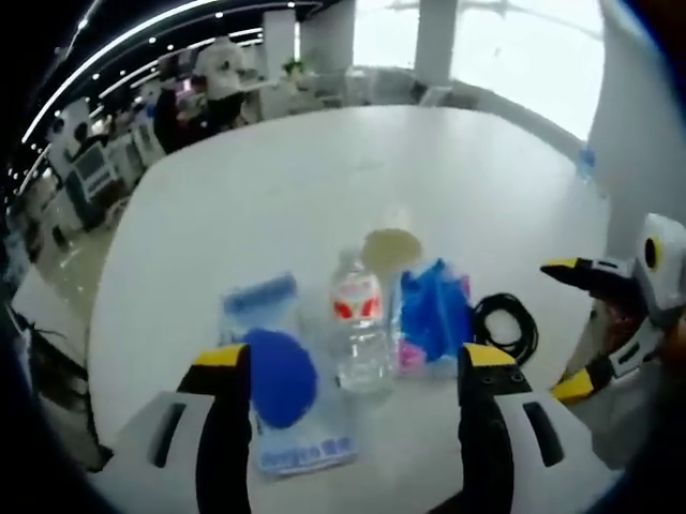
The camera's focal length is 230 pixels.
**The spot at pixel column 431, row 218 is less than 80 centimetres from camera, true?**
yes

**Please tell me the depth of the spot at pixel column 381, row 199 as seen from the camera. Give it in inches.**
approx. 16 inches

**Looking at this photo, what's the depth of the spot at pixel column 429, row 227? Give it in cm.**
approx. 37 centimetres

